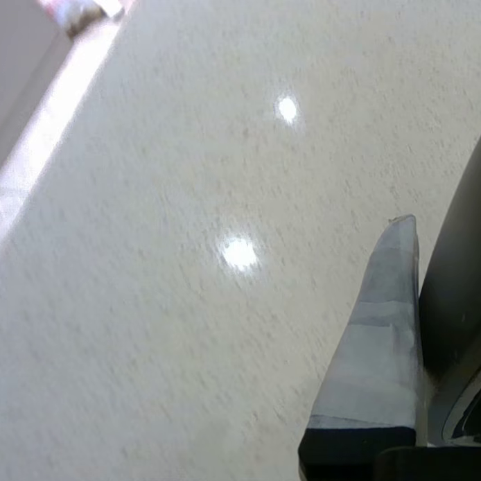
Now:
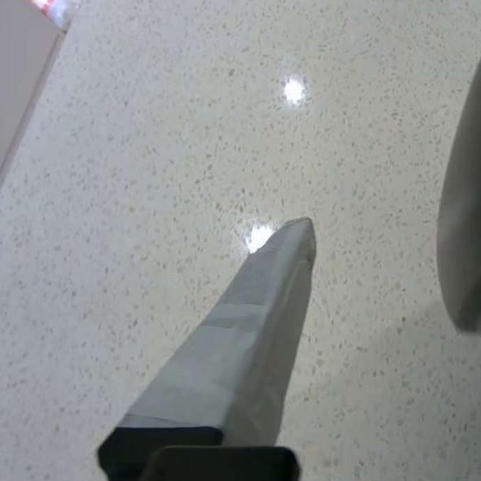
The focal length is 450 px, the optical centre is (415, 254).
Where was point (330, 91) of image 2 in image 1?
[334, 160]
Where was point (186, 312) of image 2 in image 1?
[182, 356]
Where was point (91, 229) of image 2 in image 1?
[99, 268]
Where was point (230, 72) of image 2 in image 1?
[243, 132]
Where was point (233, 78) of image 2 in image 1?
[245, 138]
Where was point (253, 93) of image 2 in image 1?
[263, 155]
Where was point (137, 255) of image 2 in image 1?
[141, 298]
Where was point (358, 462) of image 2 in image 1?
out of view
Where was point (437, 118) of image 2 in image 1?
[428, 196]
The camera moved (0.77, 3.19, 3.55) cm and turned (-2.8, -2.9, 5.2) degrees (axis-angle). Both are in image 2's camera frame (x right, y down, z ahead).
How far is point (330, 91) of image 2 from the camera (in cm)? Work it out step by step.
In image 1: (334, 160)
Lens distortion: small
Corrected for the turn = (334, 160) rotated by (2.8, 2.9, -5.2) degrees = (347, 144)
Parallax in y = 144 - 91 = 53 px
Pixels from centre = 144 - 254 = -110 px
Depth = (focal length * move down - pixels from centre * move ahead) / parallax = (450 * 3.19 - (-110) * 3.55) / 53 = (1435.5 - (-390.5)) / 53 = 1826 / 53 = 34.5 cm
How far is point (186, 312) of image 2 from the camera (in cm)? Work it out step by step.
In image 1: (182, 356)
Lens distortion: small
Corrected for the turn = (182, 356) rotated by (2.8, 2.9, -5.2) degrees = (221, 350)
Parallax in y = 350 - 312 = 38 px
Pixels from centre = 350 - 254 = 96 px
Depth = (focal length * move down - pixels from centre * move ahead) / parallax = (450 * 3.19 - 96 * 3.55) / 38 = (1435.5 - 340.8) / 38 = 1094.7 / 38 = 28.8 cm
